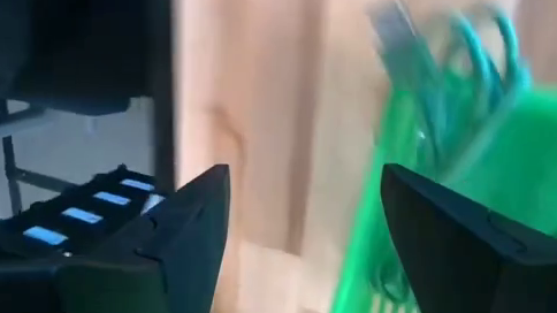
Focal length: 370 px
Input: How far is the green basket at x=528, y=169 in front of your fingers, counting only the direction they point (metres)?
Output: That'd be 0.058 m.
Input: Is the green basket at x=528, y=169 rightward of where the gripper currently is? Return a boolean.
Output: True
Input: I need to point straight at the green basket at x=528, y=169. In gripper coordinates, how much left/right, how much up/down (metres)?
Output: Go 0.108 m to the right and 0.030 m down.
